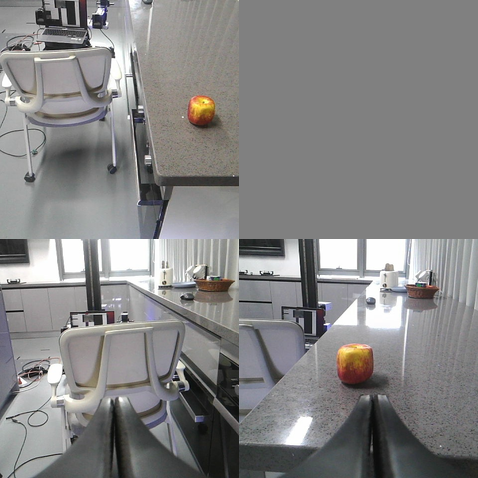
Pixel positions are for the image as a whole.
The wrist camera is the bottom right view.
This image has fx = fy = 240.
how far from the apple at x=355, y=364 are the gripper tips right now
I need it in centimeters. Number only.
30.1
